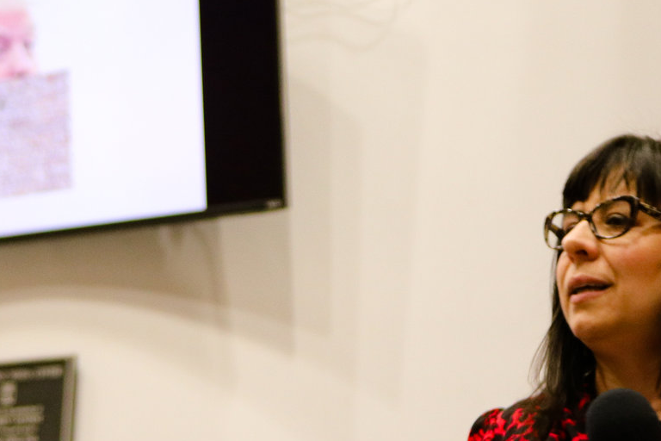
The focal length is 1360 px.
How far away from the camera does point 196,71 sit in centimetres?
292

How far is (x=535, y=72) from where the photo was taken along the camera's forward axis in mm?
2890

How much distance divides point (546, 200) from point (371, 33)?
0.54m

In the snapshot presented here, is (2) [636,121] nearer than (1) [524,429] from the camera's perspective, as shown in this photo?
No

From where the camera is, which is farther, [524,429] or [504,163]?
[504,163]

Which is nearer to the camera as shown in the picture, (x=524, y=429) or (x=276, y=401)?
(x=524, y=429)

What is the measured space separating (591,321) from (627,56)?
1.41 metres

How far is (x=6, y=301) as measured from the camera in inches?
127

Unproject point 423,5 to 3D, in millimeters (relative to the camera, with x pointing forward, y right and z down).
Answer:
(2979, 203, -469)

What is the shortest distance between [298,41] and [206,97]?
0.92 ft

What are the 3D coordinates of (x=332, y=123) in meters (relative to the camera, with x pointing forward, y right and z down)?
(2.99, 0.01, -0.21)

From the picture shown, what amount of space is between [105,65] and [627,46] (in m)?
1.14

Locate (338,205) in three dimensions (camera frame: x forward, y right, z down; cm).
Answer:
(294, 2, -3)

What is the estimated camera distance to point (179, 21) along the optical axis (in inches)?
116

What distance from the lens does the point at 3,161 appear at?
3.14 meters

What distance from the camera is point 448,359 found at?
279cm

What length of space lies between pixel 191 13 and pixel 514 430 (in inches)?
61.0

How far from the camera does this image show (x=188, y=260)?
3041 millimetres

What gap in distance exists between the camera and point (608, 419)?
52.4 inches

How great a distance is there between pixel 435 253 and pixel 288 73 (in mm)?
549

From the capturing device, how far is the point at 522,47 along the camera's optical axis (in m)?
2.91
